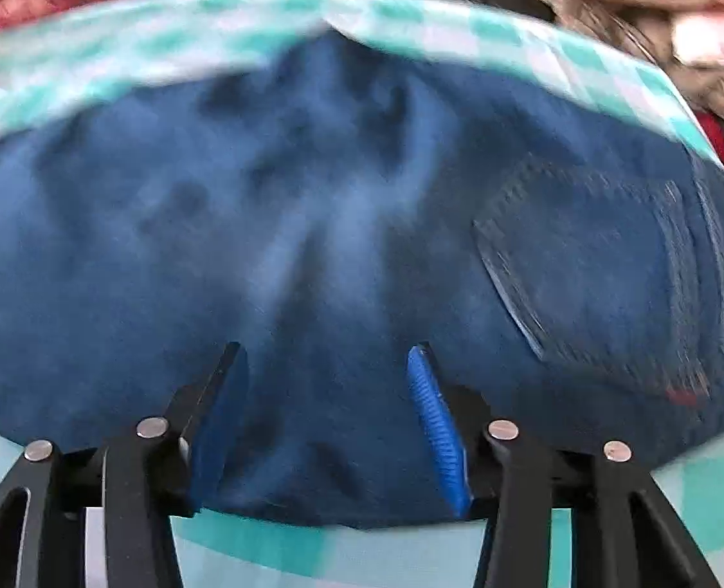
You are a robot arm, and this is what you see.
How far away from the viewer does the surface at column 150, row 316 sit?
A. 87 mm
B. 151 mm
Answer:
B. 151 mm
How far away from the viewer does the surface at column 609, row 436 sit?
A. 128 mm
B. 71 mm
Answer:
A. 128 mm
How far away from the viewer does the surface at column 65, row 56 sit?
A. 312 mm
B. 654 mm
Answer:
A. 312 mm
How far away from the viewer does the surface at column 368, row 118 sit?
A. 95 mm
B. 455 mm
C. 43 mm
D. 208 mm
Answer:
D. 208 mm
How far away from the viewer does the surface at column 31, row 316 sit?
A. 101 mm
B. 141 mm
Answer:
B. 141 mm
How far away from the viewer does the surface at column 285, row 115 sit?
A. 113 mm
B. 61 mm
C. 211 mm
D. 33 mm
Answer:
C. 211 mm
